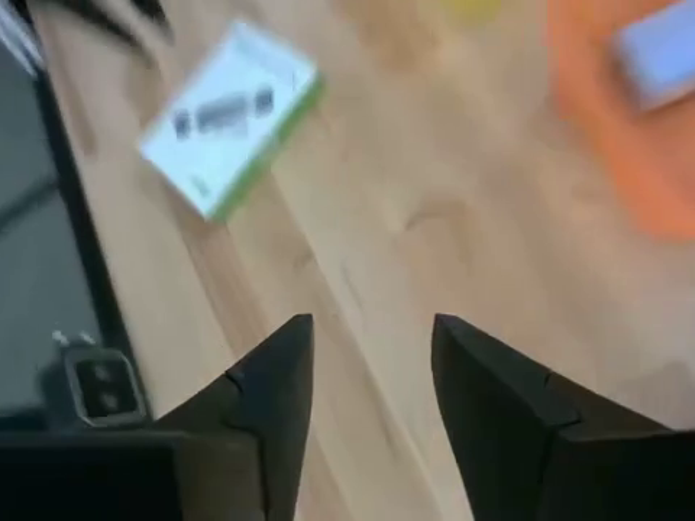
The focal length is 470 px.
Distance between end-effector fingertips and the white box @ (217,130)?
10.0 inches
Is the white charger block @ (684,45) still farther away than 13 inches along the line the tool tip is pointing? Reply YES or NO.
NO
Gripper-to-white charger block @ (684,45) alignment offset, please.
Right 6.1 inches and up 2.9 inches
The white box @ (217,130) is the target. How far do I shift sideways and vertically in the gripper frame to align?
Left 3.6 inches and up 1.0 inches
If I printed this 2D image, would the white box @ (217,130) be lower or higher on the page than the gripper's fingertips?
Higher
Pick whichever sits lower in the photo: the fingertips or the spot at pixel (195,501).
The spot at pixel (195,501)
